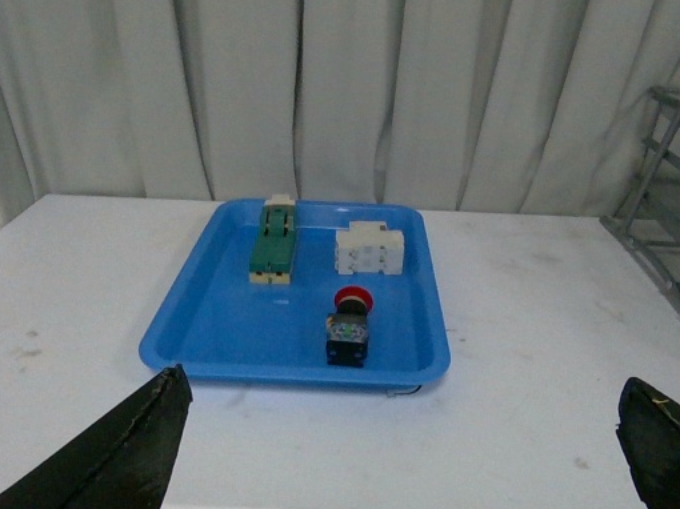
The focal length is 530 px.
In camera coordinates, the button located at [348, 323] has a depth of 47 centimetres.
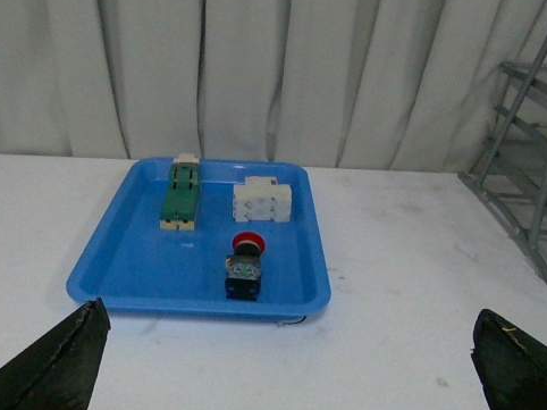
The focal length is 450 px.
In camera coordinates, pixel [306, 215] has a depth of 58 centimetres.
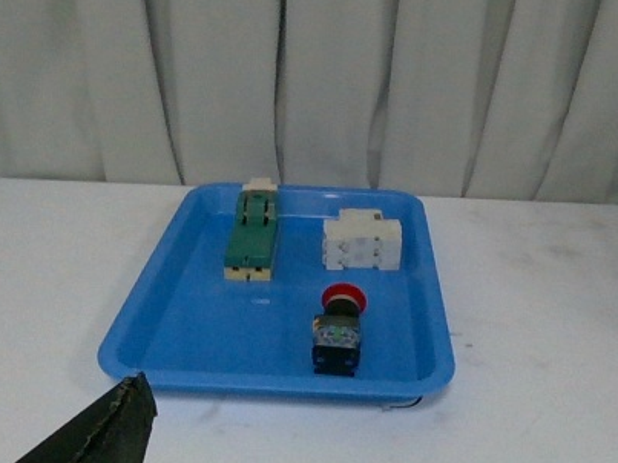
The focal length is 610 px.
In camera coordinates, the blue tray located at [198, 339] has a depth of 51 centimetres.
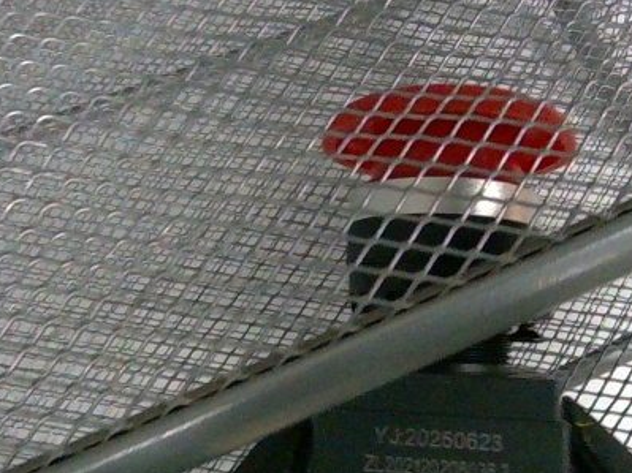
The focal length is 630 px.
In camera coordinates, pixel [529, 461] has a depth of 7 centimetres.
